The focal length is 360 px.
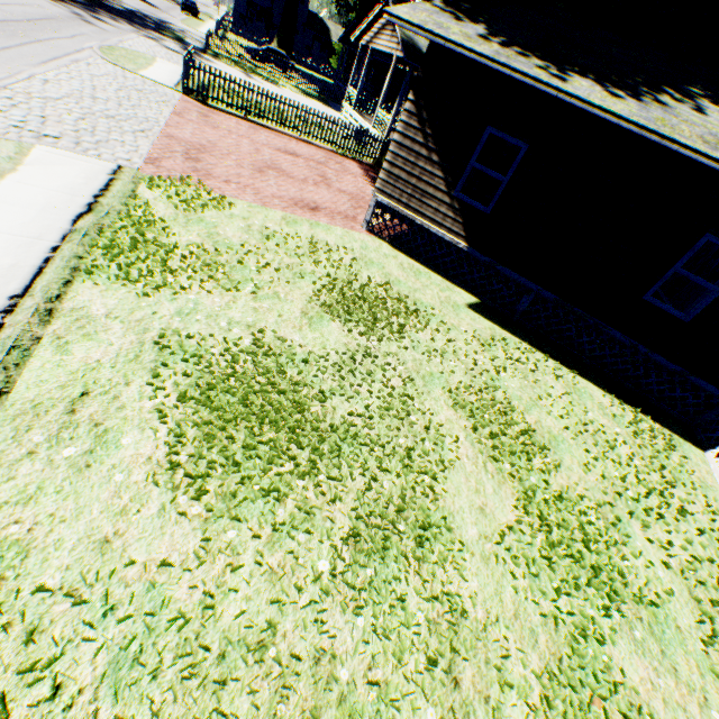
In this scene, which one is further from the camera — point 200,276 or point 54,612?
point 200,276

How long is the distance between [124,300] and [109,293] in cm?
22

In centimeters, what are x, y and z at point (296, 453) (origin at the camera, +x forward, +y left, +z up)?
(420, 74, -109)

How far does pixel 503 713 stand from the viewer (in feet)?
10.0

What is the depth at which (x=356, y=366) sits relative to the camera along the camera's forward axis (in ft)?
18.7

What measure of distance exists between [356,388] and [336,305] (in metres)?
2.14

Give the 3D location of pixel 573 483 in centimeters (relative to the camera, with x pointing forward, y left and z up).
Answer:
(561, -334, -194)

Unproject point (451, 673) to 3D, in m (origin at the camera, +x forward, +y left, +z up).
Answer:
(3.13, -0.80, -2.73)

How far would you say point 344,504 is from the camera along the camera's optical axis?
394 centimetres

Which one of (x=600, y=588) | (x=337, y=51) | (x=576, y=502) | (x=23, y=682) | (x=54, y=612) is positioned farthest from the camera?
(x=337, y=51)

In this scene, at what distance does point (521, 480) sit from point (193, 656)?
445cm

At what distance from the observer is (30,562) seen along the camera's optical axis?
267cm

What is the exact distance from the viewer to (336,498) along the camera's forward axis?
3.92m

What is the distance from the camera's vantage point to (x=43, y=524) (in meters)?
2.86

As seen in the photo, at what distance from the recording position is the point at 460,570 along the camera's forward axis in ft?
12.5

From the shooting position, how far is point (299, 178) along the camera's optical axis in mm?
12180

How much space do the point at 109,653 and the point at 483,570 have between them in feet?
11.3

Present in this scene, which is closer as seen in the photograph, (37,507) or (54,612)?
(54,612)

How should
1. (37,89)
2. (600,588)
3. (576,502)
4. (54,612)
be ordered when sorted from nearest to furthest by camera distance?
1. (54,612)
2. (600,588)
3. (576,502)
4. (37,89)

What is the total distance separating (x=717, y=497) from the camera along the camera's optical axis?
6.84m

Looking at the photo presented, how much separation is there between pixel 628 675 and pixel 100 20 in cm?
3341

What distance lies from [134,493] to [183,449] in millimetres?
588

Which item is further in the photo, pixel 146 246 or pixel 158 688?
pixel 146 246
